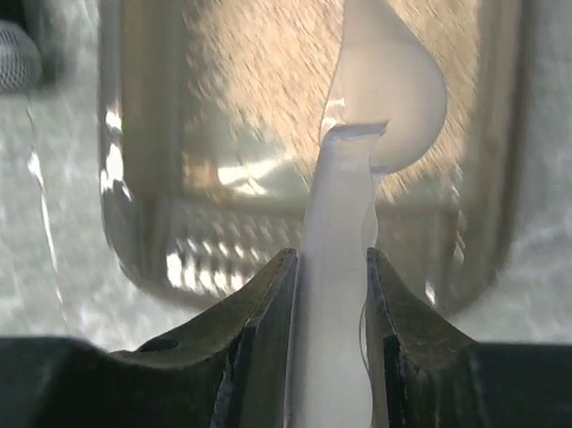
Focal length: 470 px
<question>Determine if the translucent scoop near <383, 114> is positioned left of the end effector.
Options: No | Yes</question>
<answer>No</answer>
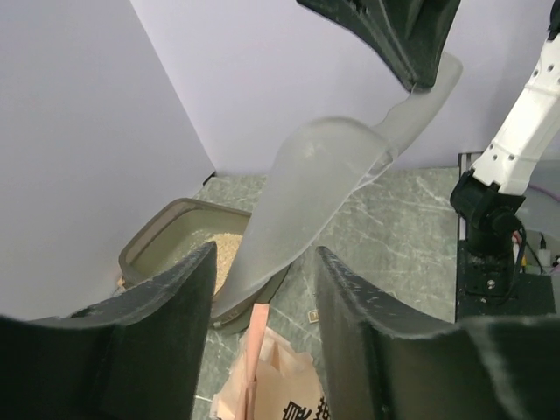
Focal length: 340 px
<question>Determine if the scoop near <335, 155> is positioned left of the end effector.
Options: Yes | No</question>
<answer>No</answer>
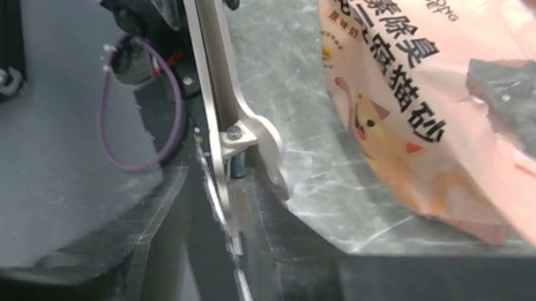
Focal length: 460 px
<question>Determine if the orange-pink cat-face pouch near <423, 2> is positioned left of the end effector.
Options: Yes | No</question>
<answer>No</answer>
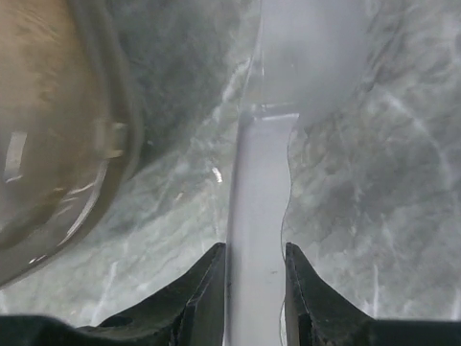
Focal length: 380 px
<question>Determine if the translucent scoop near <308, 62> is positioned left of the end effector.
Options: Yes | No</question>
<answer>No</answer>
